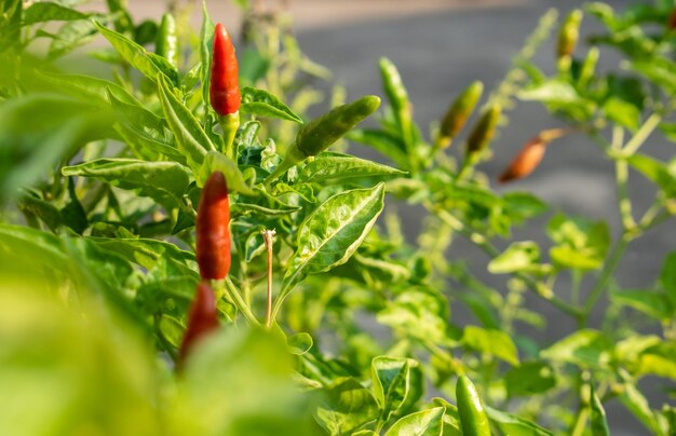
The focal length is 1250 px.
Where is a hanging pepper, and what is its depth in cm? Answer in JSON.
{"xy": [225, 86], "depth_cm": 42.9}
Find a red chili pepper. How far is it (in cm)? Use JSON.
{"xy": [214, 229], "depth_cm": 37.7}
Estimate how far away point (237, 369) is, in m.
0.290
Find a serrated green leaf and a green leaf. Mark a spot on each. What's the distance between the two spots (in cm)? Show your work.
Serrated green leaf: pixel (333, 234), depth ≈ 44.8 cm
Green leaf: pixel (137, 177), depth ≈ 41.7 cm
Difference across the image ≈ 6.8 cm
Depth difference = 44.8 - 41.7 = 3.1 cm
Distance = √(difference across the image² + depth difference²) = √(6.8² + 3.1²) = 7.5 cm
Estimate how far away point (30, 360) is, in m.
0.279
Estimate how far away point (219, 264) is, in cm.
38.8
